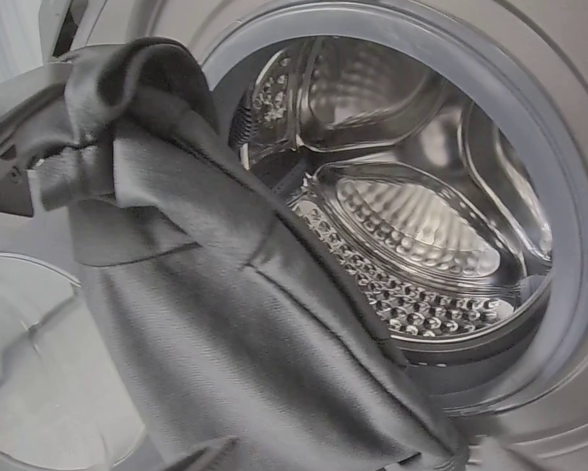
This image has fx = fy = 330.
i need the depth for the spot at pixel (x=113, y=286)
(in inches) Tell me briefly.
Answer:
About 5.4 in.
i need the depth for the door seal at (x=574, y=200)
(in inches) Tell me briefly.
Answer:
About 4.5 in.
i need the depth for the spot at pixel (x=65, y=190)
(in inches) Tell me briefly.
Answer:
About 4.4 in.
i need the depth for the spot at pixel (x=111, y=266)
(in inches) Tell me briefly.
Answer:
About 5.3 in.
